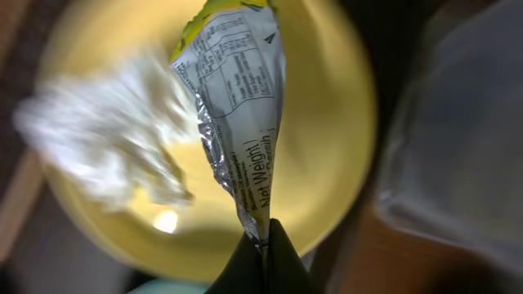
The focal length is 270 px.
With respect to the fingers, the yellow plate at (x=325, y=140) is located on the right.
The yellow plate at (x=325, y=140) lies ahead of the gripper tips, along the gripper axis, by 7.8 centimetres.
